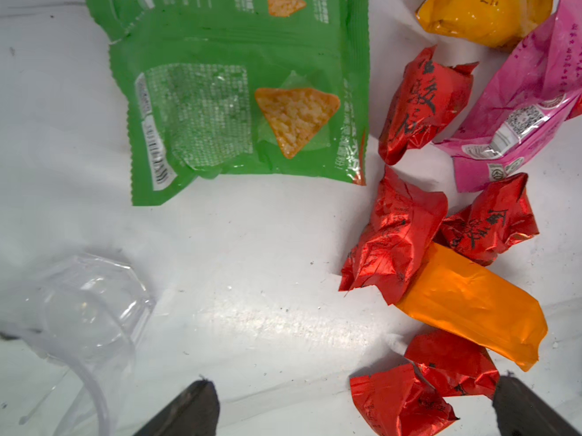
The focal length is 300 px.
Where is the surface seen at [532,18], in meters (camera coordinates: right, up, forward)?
(0.156, 0.122, 0.169)

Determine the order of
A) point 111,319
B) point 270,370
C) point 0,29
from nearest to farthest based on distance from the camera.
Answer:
point 0,29 < point 111,319 < point 270,370

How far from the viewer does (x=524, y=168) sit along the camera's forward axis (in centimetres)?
22.2

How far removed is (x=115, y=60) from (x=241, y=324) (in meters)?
0.16

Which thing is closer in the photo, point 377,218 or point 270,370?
point 377,218

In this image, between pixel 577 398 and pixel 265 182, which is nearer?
pixel 265 182

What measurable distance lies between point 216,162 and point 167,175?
0.077 feet

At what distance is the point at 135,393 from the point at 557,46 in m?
0.32

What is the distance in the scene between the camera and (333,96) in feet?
0.50

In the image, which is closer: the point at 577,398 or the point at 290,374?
the point at 290,374

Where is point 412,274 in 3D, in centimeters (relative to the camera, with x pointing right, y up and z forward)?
(8.4, -3.7, 19.3)

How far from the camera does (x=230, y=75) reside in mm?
141

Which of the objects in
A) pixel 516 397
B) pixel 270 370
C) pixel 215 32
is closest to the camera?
pixel 516 397

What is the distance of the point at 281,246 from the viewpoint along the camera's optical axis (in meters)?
0.21

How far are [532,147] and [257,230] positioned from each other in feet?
0.60

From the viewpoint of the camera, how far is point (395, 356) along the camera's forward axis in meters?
0.24

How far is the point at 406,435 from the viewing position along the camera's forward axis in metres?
0.21

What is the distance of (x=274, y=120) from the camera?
0.16 metres

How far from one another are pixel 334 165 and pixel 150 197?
9.7 cm

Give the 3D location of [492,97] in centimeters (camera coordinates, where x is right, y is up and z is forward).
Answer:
(13.8, 7.8, 18.3)

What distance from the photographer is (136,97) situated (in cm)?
15.4

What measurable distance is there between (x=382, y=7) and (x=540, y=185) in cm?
19.3

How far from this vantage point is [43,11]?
16.7 cm
